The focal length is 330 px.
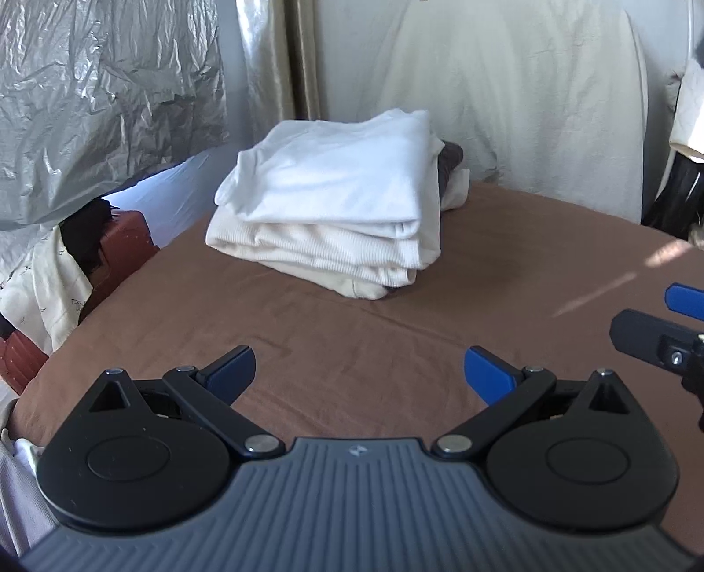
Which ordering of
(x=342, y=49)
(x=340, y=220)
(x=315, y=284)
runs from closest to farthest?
1. (x=340, y=220)
2. (x=315, y=284)
3. (x=342, y=49)

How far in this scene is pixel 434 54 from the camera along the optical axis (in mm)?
707

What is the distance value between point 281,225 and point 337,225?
0.225ft

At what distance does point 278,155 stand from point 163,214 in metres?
0.674

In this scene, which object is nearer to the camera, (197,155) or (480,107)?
(480,107)

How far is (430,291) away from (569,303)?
21.4 centimetres

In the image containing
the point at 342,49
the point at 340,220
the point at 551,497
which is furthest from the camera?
the point at 342,49

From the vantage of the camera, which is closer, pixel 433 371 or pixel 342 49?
pixel 433 371

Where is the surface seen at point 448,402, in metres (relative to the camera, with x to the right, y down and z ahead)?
(0.097, 0.131, 0.314)

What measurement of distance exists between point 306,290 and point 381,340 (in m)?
0.128

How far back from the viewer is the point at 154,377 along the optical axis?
0.328 m

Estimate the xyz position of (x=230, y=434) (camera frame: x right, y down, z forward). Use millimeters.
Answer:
(-28, 36, 64)

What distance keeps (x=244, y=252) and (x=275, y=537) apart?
1.178ft

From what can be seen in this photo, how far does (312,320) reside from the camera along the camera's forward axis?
0.403 m

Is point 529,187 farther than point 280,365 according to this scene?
Yes

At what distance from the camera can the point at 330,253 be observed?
0.347 metres

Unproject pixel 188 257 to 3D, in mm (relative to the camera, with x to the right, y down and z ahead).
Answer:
(-282, -33, 500)

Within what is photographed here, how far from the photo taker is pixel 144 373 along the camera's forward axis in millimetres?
331

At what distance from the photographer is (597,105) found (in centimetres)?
58.2

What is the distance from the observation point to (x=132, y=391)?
74 mm

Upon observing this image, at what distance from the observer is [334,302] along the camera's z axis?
0.425 metres

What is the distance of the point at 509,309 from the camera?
0.406 meters

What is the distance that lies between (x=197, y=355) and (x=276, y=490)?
36.0 cm
